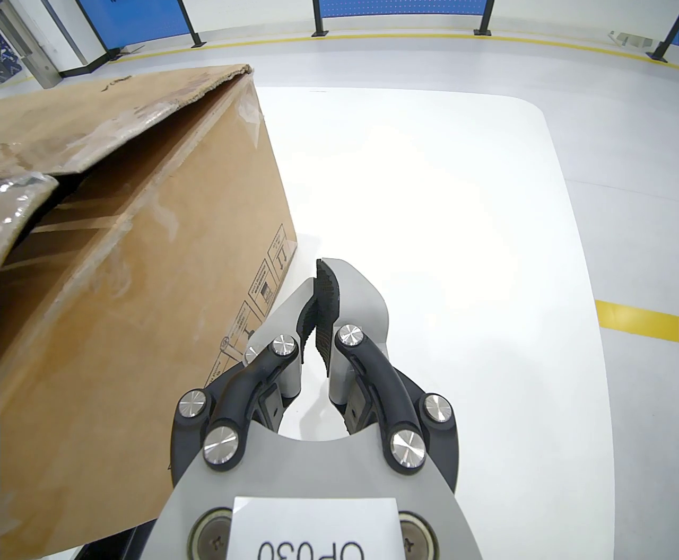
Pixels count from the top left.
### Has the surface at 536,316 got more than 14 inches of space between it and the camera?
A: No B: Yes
A

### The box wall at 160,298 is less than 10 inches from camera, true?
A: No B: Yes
B

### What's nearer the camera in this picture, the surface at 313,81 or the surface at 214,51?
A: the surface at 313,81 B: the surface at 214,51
A

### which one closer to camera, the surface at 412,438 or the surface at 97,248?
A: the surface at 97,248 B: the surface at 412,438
B

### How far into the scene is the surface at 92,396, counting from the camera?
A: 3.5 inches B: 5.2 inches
A

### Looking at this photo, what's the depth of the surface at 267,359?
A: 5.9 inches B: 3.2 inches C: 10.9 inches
B

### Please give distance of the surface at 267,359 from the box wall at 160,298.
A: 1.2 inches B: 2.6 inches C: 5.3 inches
B

